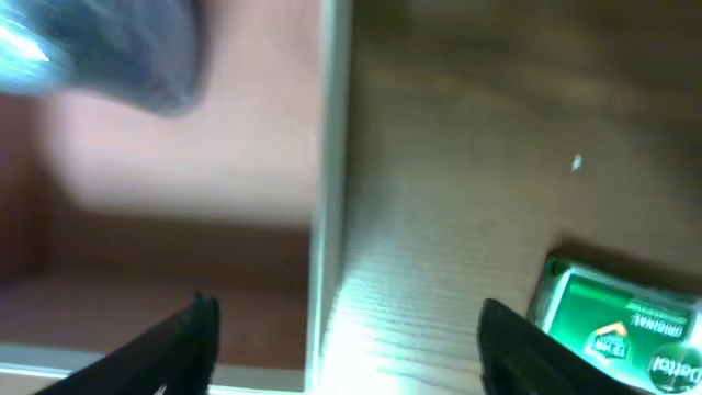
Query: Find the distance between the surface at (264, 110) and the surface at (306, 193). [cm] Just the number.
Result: 5.4
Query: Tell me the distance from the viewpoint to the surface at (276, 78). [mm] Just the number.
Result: 203
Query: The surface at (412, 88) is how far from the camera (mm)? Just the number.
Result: 199
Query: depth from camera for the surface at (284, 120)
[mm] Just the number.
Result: 206
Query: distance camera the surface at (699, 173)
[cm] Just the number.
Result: 19.4
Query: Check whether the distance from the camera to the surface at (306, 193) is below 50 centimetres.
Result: Yes
